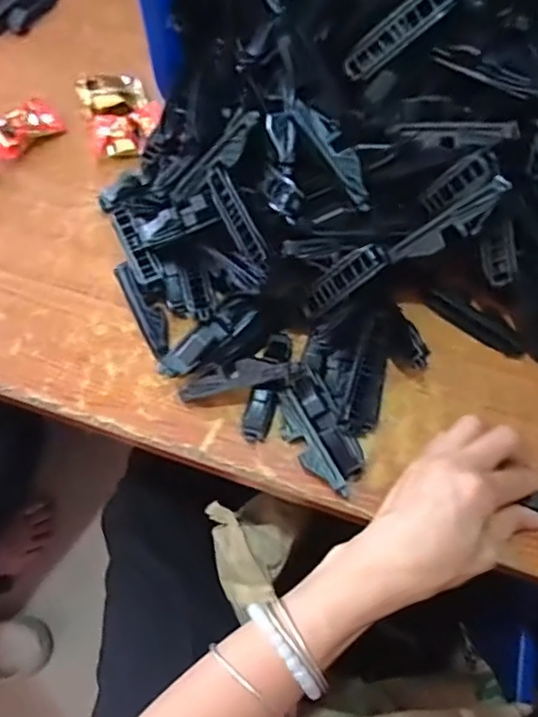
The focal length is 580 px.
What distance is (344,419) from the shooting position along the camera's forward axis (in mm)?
364

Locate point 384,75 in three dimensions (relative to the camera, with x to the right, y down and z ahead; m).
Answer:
(0.071, -0.175, 0.382)

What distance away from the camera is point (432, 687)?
0.630m

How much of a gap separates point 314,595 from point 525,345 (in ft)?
0.739

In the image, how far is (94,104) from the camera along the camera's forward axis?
48.2 cm

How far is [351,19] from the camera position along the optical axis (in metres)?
0.379

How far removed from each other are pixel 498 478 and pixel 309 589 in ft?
0.406

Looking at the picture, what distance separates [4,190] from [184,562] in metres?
0.347

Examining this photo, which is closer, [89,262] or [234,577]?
[89,262]

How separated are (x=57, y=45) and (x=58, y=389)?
1.069 ft

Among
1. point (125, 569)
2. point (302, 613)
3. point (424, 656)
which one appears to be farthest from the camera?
point (424, 656)

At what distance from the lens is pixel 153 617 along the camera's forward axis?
474 millimetres

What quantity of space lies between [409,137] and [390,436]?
0.196m

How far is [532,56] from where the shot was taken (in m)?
0.382

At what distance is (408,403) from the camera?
39.6 cm

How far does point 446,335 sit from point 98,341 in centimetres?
24.7

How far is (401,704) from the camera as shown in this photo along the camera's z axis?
612 millimetres

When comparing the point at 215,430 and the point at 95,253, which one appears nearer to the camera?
the point at 215,430

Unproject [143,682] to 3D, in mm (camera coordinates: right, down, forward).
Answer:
(-102, 265, 448)

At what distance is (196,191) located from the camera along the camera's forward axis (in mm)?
412

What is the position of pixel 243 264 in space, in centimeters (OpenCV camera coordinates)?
(-1.7, -6.1, 38.9)

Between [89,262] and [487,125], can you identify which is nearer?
[487,125]

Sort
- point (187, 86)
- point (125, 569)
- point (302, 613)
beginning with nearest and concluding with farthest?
1. point (302, 613)
2. point (187, 86)
3. point (125, 569)
